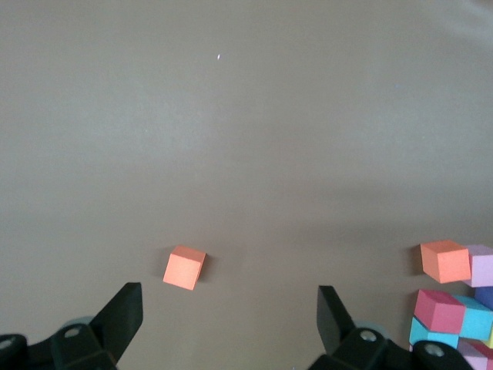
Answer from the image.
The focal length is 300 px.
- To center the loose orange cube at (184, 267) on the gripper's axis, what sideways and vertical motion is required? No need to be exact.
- 12 cm to the left, 13 cm down
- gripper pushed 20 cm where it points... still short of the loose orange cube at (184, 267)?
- yes
